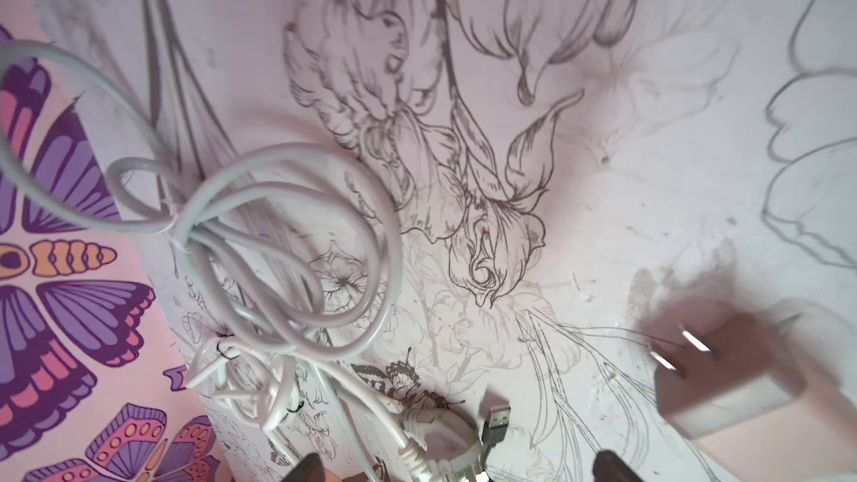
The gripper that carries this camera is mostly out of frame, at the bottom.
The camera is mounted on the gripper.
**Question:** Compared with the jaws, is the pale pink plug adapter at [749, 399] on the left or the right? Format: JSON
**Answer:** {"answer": "right"}

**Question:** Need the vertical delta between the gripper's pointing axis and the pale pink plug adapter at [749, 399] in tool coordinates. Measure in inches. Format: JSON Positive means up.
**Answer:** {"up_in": 0.4}

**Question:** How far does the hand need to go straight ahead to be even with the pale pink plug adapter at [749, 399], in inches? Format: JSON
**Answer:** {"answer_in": 0.7}

